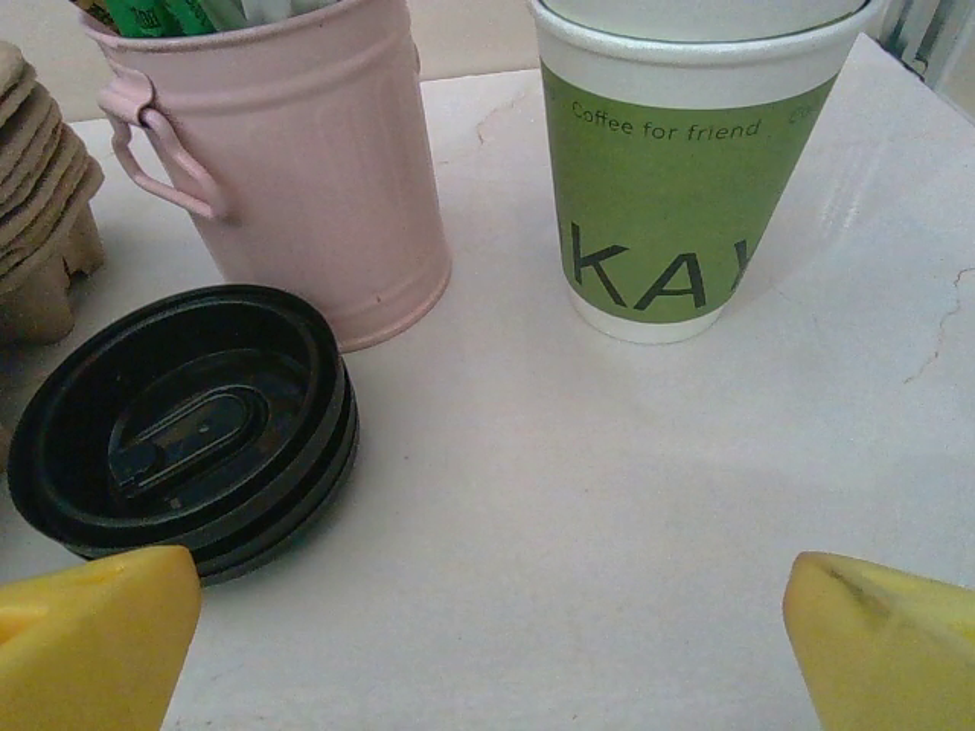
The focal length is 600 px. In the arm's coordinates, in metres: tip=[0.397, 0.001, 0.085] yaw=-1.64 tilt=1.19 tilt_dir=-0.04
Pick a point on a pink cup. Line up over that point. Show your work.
Pink cup: at (285, 128)
Where the gripper would land: (514, 693)
Gap right in the image ~ -0.054 m
Gap up in the image ~ 0.119 m
Image right, in the arm's axes = (cos(yaw), sin(yaw)) = (cos(-1.64), sin(-1.64)) = (-0.069, -0.998)
Image up, in the arm's axes = (-sin(yaw), cos(yaw)) = (0.998, -0.069)
Move = gap right * image right + gap up * image up = -0.054 * (-0.069, -0.998) + 0.119 * (0.998, -0.069) = (0.122, 0.046) m
Target = tip + move = (0.397, 0.001) + (0.122, 0.046) = (0.519, 0.047) m
Length of the move = sqrt(0.122**2 + 0.046**2) = 0.130 m
Lined up before moving (within 0.02 m)? 0.130 >= 0.02, so no
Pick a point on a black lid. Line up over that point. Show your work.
Black lid: at (198, 427)
Where the gripper would land: (514, 693)
Gap right in the image ~ -0.092 m
Gap up in the image ~ 0.068 m
Image right, in the arm's axes = (cos(yaw), sin(yaw)) = (cos(-1.64), sin(-1.64)) = (-0.069, -0.998)
Image up, in the arm's axes = (-sin(yaw), cos(yaw)) = (0.998, -0.069)
Move = gap right * image right + gap up * image up = -0.092 * (-0.069, -0.998) + 0.068 * (0.998, -0.069) = (0.074, 0.087) m
Target = tip + move = (0.397, 0.001) + (0.074, 0.087) = (0.471, 0.088) m
Length of the move = sqrt(0.074**2 + 0.087**2) = 0.114 m
Lined up before moving (within 0.02 m)? 0.114 >= 0.02, so no
